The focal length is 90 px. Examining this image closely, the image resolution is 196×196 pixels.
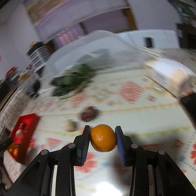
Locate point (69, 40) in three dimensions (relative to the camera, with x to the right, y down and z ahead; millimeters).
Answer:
(-512, -1039, 1384)

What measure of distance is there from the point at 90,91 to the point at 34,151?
0.307 meters

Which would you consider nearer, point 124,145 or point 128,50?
point 124,145

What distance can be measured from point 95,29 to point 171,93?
1.483 metres

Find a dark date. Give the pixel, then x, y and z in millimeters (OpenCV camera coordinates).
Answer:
[89,115], at (-22, 43, 227)

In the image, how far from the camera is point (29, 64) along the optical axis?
1.581m

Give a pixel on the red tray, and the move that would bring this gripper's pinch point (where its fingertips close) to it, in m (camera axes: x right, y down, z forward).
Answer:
[25, 126], offset (-0.394, 0.098, 0.234)

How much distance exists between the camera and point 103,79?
37.8 cm

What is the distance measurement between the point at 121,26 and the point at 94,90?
1362mm

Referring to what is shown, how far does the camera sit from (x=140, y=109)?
207 mm

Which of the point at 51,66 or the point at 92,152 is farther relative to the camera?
the point at 51,66

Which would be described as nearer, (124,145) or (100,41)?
(124,145)

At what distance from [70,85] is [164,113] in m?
0.334

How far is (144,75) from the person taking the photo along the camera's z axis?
29.9 centimetres

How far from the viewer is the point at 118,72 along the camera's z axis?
378 mm

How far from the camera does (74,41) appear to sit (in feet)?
1.522

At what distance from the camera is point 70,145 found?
76 mm

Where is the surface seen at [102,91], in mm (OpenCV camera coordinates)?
(14, -24, 320)

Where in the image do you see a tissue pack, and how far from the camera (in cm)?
(171, 75), 17.0 cm

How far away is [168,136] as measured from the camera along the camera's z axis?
0.130 meters
